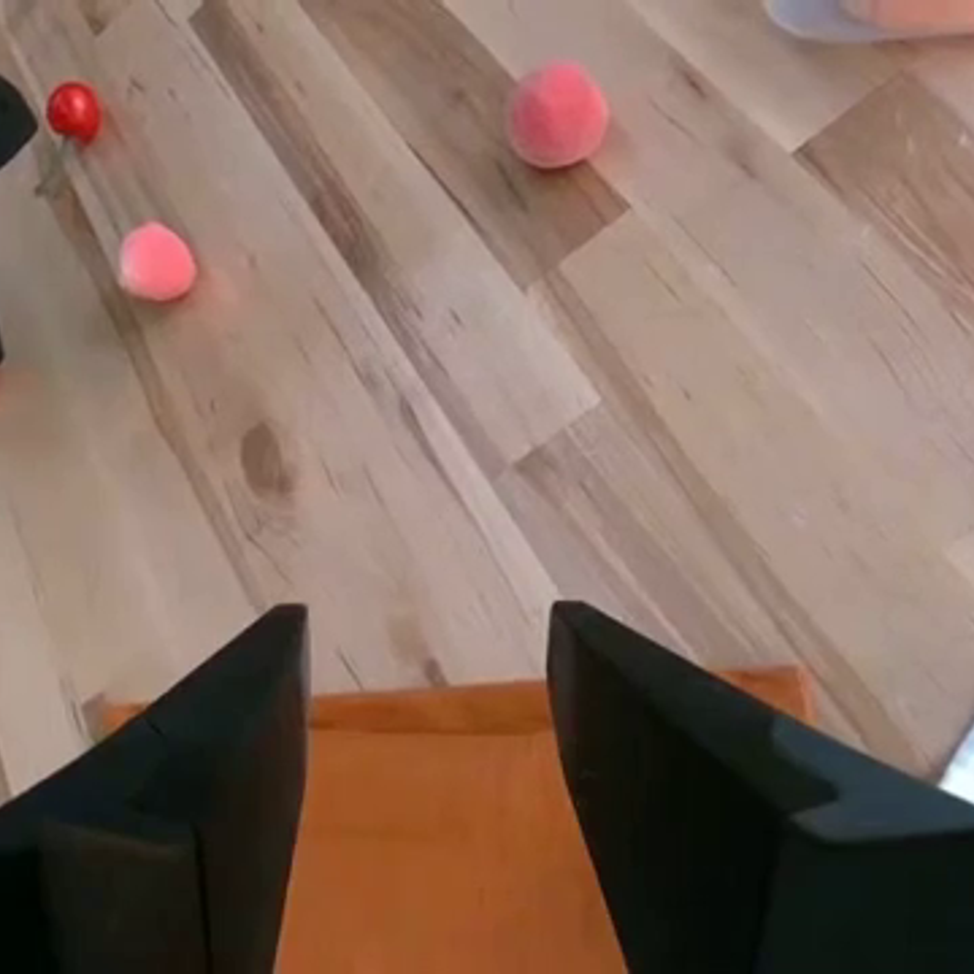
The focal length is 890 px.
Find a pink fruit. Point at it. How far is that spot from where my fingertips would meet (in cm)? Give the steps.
Where the fingertips would meet: pixel (445, 639), depth: about 10.9 cm
Pink fruit: pixel (561, 112), depth: about 28.4 cm
Forward = object depth - fingertip depth = 28.4 - 10.9 = 17.5 cm
Right of the fingertips: about 5.5 cm
Down from the fingertips: about -14.0 cm
Straight-line distance = sqrt(forward^2 + right^2 + down^2) = sqrt(17.5^2 + 5.5^2 + (-14.0)^2) = 23.1 cm
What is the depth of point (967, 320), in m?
0.24
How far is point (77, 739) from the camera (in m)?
0.33
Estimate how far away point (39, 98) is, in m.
0.45
